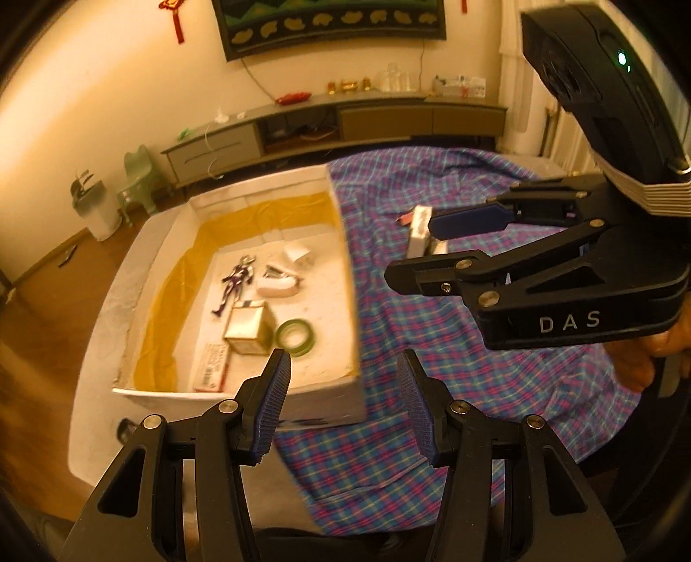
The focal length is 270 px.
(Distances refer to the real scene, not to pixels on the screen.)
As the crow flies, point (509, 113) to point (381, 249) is one hundred eighty-seven centimetres.
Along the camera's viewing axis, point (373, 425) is twenty-two centimetres out.
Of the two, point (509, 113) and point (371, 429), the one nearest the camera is point (371, 429).
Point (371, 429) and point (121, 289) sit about fifty-six centimetres from each other.
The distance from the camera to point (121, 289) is forty-three centimetres.
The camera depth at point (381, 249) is thirty-nine centimetres.
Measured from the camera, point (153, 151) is one hundred forty-five centimetres away.
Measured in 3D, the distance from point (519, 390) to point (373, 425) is sixteen centimetres.
